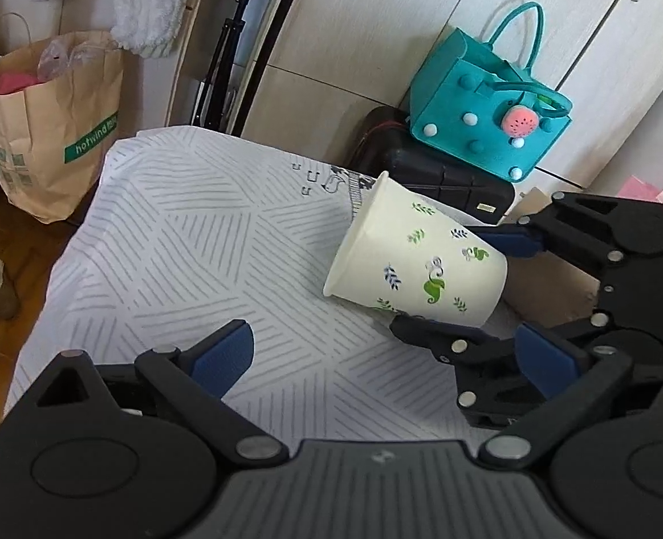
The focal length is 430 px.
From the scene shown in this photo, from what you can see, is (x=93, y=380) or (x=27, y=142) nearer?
(x=93, y=380)

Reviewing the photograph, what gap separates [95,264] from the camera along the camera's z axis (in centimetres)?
17.5

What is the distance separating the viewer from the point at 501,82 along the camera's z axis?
25.15 inches

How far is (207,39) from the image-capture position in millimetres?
965

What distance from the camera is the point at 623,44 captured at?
0.764 meters

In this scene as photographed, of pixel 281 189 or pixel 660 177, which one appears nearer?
pixel 281 189

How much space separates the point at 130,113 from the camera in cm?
98.2

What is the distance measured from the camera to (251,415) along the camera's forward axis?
0.169 metres

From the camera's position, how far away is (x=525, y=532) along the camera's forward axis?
0.043m

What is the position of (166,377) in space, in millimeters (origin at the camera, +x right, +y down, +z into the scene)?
(-37, 24, 87)

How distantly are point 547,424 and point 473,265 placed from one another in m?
0.146

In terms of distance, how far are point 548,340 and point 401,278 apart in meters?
0.093

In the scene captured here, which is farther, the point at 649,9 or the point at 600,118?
the point at 600,118

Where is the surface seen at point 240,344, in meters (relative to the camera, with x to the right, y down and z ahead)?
(-0.030, 0.024, 0.135)

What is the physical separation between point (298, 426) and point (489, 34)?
89.5cm

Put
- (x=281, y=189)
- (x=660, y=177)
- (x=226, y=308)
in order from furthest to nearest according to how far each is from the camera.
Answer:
(x=660, y=177), (x=281, y=189), (x=226, y=308)

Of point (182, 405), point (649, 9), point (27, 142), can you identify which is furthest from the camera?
point (649, 9)

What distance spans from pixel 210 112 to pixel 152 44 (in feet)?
1.232

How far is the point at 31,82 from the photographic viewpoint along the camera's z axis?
0.583 metres

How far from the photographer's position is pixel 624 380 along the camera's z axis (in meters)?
0.075

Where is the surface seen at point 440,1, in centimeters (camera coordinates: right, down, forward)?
(20.9, -53.8, 71.4)

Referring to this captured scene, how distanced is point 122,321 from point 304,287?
0.097m

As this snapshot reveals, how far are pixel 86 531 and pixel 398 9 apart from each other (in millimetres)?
895
